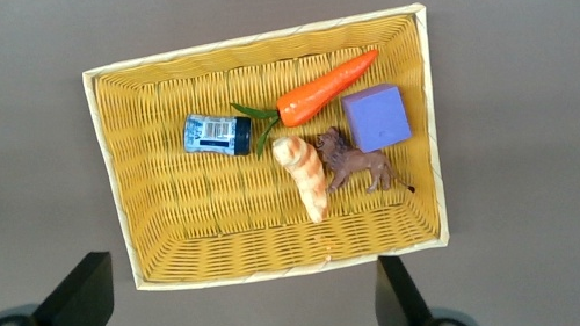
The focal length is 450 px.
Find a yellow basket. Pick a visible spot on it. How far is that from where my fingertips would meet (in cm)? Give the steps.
Where the fingertips would meet: pixel (249, 265), depth: about 16.4 cm
Yellow basket: pixel (137, 229), depth: about 55.6 cm
Forward = object depth - fingertip depth = 55.6 - 16.4 = 39.2 cm
Right of the fingertips: about -16.5 cm
Down from the fingertips: about 9.9 cm
Straight-line distance = sqrt(forward^2 + right^2 + down^2) = sqrt(39.2^2 + (-16.5)^2 + 9.9^2) = 43.7 cm
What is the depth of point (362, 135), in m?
0.519
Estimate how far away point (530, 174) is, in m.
0.590
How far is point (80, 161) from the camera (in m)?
0.585
